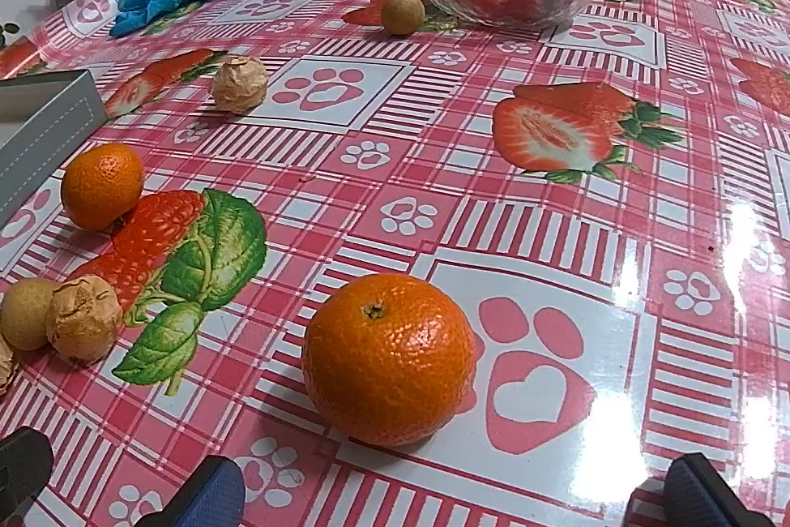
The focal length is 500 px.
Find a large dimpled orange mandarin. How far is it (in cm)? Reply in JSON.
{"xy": [390, 370], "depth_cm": 9.7}
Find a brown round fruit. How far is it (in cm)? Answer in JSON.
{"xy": [402, 14], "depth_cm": 24.2}
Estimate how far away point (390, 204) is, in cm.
16.9
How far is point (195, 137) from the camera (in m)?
0.204
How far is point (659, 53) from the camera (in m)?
0.250
